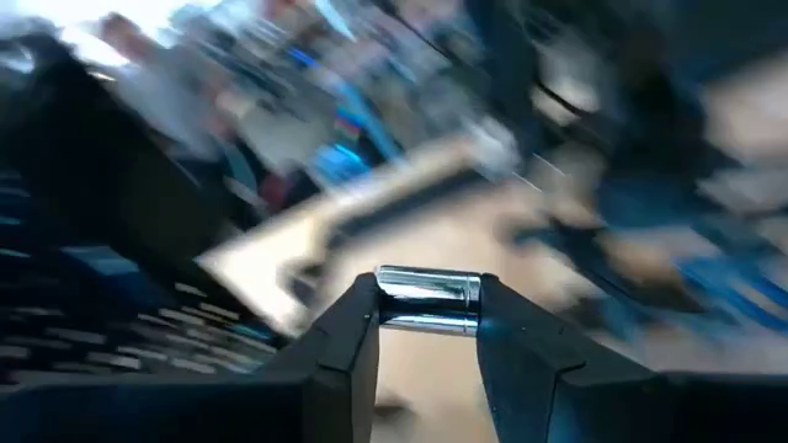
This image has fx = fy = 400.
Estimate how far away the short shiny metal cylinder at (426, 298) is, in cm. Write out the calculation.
Physical span ≈ 1.5 cm
Edge pixels: (424, 332), (429, 269)
Span in the image = √((429 - 424)² + (332 - 269)²) = 63 px
Distance = focal length × physical span / span in the image = 400 × 1.5 / 63 = 9.5 cm
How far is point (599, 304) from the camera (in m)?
0.352
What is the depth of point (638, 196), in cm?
23.8
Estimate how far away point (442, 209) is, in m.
0.599
